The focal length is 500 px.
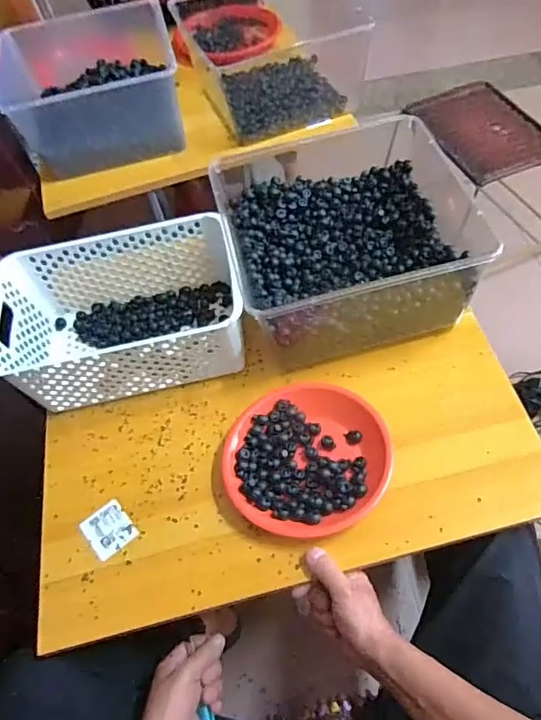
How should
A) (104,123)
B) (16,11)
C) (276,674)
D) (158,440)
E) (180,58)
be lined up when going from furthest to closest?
(16,11)
(180,58)
(104,123)
(276,674)
(158,440)

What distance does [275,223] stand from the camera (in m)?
0.731

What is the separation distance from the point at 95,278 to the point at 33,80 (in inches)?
24.19

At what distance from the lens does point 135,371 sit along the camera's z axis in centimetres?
64.3

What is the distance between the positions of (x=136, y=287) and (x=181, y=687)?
20.98 inches

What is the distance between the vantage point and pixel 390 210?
742 millimetres

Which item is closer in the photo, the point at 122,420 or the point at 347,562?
the point at 347,562

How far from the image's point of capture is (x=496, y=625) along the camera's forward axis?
49.0 centimetres

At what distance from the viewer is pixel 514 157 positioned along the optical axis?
4.104 ft

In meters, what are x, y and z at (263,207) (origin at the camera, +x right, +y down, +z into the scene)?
(-0.005, -0.204, 0.737)

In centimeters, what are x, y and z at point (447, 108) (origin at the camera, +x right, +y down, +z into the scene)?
(45.2, -61.6, 130.5)

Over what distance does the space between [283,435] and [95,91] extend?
2.270 ft

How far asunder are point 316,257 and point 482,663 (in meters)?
0.551

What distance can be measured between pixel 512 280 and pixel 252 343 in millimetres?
974

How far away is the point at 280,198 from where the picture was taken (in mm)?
741

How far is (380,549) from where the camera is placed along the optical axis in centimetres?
51.3

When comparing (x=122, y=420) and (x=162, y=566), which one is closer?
(x=162, y=566)

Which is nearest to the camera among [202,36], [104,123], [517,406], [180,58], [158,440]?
[517,406]

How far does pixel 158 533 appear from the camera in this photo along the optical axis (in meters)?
0.570

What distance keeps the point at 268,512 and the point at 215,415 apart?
0.535 feet

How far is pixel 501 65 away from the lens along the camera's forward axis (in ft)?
6.214

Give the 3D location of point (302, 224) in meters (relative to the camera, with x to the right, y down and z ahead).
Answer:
(0.051, -0.185, 0.741)

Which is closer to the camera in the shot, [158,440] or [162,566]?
[162,566]
